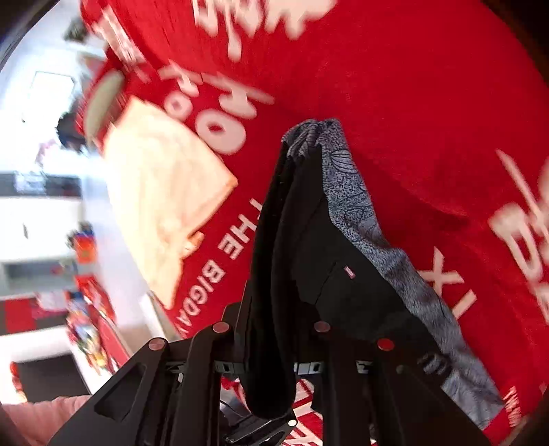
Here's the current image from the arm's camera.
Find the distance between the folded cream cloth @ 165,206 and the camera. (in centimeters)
roughly 35.7 cm
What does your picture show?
It shows my gripper over a dark garment spread on a red printed cloth, with part of a room in the background.
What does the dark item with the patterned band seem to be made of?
Soft woven or knitted fabric
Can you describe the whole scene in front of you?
I see a black garment with a grey-blue patterned band lying on a red cloth printed with white flowers and lettering. A cream-coloured piece of cloth lies nearby, and a blurry, cluttered room is visible beyond the edge. Dark mechanical parts of my gripper reach in from the bottom.
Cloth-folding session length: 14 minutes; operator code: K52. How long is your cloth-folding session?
The cloth-folding session is 14 minutes long.
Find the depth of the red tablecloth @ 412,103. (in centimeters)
roughly 12.0 cm
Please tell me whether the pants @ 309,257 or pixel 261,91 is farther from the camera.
pixel 261,91
